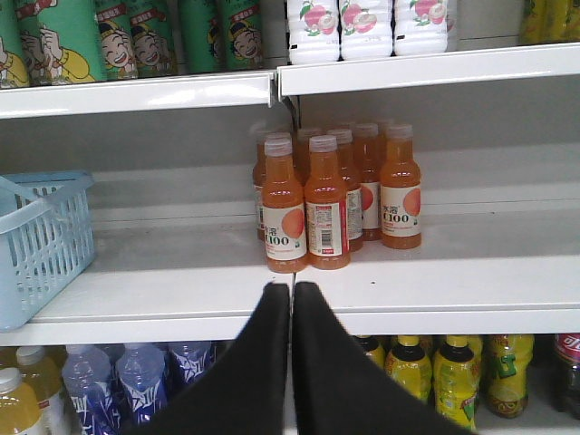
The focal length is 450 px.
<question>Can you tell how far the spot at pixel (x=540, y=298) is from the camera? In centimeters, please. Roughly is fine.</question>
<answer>56</answer>
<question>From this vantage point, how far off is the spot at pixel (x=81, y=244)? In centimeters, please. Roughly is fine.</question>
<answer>73</answer>
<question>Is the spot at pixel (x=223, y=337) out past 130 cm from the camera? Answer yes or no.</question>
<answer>No.</answer>
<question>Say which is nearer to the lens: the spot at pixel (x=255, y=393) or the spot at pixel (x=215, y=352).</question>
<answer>spot at pixel (x=255, y=393)</answer>
